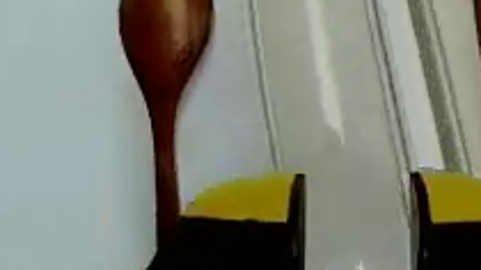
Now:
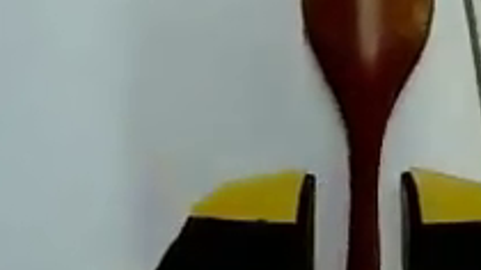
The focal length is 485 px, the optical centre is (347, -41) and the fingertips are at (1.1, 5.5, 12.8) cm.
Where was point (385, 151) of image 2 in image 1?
[177, 146]
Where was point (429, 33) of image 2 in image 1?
[206, 46]
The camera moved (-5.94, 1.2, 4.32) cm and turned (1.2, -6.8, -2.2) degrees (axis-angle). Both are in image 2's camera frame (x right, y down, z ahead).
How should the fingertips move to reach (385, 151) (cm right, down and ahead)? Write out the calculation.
Match in image 1: (177, 146)
Lens distortion: too large to triangulate
Estimated depth ≈ 13.4 cm
Right of the camera ≈ 1.1 cm
Down from the camera ≈ 5.6 cm
Offset = (right, down, depth) - fingertips = (1.1, 5.6, 13.4) - (1.1, 5.5, 12.8) = (0.0, 0.1, 0.6) cm
Between the fingers? maybe
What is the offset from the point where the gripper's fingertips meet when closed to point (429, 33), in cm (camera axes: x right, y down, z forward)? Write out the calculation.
Match in image 1: (206, 46)
Lens distortion: small
With the camera's turn undone = (206, 46) rotated by (-1.2, 6.8, 2.2) degrees = (263, 50)
Shift in x = 263 - 429 = -166 px
Pixels from centre = 263 - 347 = -84 px
Depth = (focal length × move right - pixels from centre × move ahead) / shift = (485 × (-5.94) - (-84) × 4.32) / (-166) = (-2880.9 - (-362.88)) / (-166) = -2518.02 / (-166) = 15.2 cm
Right of the camera = (x - centre x) × depth / focal length = (429 - 347) × 15.2 / 485 = 2.6 cm
Down from the camera = (y - centre y) × depth / focal length = (33 - (-41)) × 15.2 / 485 = 2.3 cm
Offset = (right, down, depth) - fingertips = (2.6, 2.3, 15.2) - (1.1, 5.5, 12.8) = (1.5, -3.2, 2.4) cm
Between the fingers? no
